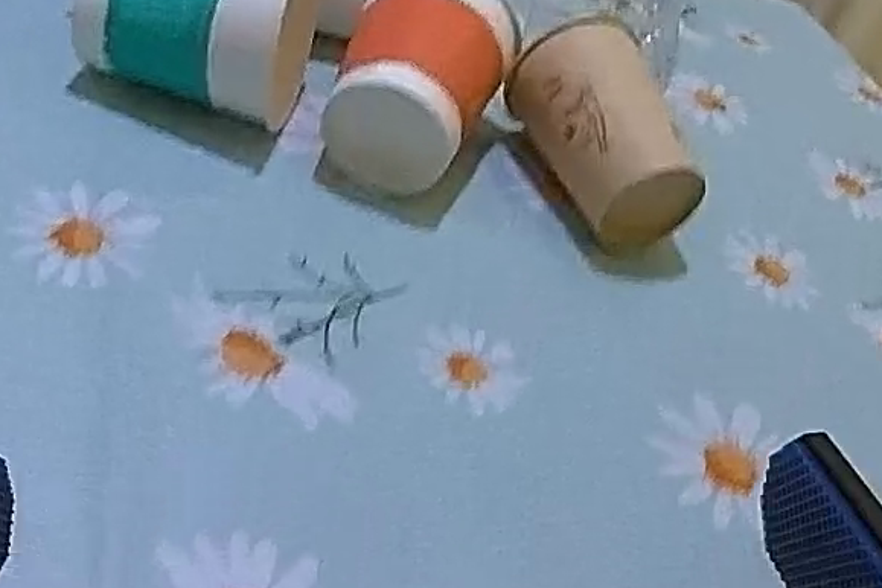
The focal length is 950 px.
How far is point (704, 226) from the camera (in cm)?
43.8
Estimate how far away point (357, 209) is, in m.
0.377
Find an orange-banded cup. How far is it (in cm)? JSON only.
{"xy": [427, 64], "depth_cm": 36.9}
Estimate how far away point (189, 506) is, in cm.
25.3
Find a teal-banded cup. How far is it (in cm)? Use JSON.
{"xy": [215, 29], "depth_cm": 35.9}
